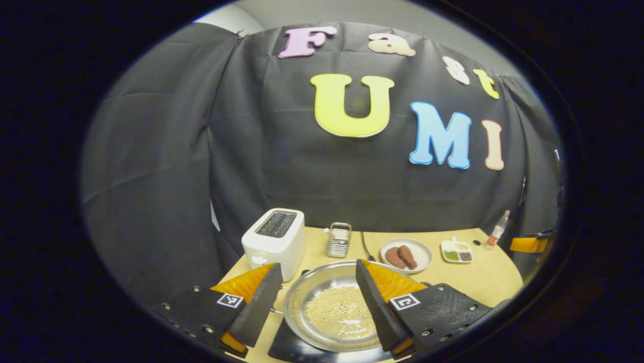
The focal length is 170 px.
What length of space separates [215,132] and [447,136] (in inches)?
42.61

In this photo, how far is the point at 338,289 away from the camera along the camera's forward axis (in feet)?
1.046

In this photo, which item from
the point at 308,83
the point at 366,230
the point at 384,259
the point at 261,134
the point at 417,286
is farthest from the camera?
the point at 366,230

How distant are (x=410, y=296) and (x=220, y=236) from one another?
971 mm

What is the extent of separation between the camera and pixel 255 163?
0.671m

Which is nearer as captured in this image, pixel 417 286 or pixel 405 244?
pixel 417 286

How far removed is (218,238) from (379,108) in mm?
1068

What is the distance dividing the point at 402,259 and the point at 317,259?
302 mm

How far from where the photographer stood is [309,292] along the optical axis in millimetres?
298

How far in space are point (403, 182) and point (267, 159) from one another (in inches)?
23.11

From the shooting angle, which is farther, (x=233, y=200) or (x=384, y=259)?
(x=233, y=200)

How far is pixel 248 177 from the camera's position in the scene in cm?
69.4

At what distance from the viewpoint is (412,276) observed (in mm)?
388

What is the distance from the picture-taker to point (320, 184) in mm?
667

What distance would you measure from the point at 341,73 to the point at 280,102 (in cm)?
28.6

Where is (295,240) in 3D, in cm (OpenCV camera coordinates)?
(-7.3, 18.2, 41.7)

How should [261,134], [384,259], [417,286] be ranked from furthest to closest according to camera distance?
[261,134]
[384,259]
[417,286]

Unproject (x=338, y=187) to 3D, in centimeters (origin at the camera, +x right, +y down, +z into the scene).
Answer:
(6.9, 2.8, 66.4)

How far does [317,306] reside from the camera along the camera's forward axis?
0.872 feet

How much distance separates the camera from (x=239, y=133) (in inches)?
25.11

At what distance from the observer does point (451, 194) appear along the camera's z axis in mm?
602

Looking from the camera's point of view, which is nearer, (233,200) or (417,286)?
(417,286)

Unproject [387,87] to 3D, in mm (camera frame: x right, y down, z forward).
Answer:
(260, -427, 508)
